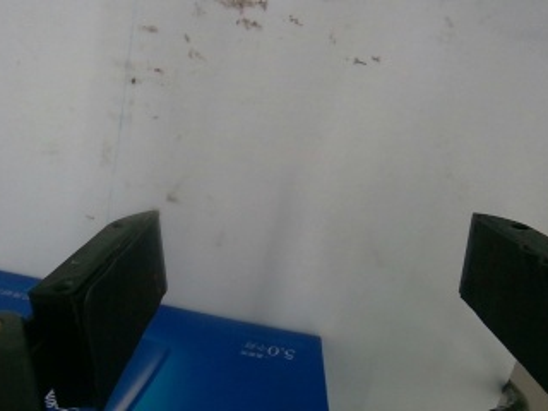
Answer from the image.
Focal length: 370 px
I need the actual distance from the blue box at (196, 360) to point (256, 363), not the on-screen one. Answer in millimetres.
The distance of the blue box at (196, 360) from point (256, 363) is about 35 millimetres.
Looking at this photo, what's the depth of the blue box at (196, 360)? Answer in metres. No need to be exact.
The z-distance from the camera to the blue box at (196, 360) is 0.21 metres.
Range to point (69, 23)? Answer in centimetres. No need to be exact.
The camera is separated from point (69, 23) by 22 centimetres.
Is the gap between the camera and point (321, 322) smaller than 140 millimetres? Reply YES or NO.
NO
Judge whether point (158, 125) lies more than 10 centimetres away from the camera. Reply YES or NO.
YES
